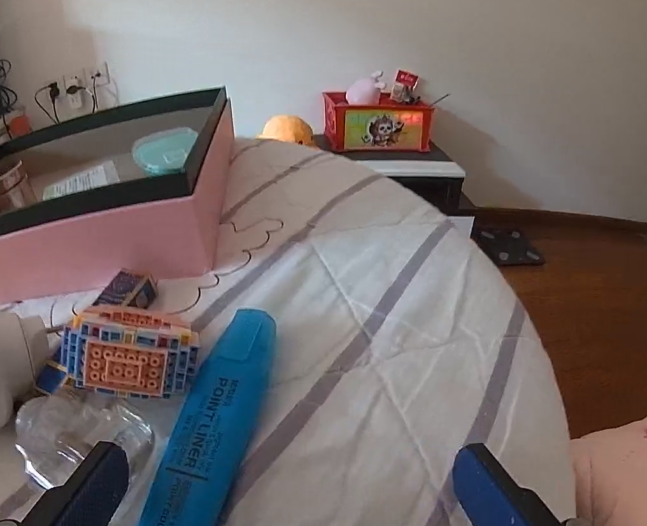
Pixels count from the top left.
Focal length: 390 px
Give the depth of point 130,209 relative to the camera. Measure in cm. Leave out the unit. 17.4
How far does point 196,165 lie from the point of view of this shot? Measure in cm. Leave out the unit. 19.5
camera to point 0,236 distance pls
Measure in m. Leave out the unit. 0.165
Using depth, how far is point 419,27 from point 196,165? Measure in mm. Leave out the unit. 1369
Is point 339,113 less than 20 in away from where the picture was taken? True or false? False
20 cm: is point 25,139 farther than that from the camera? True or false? True
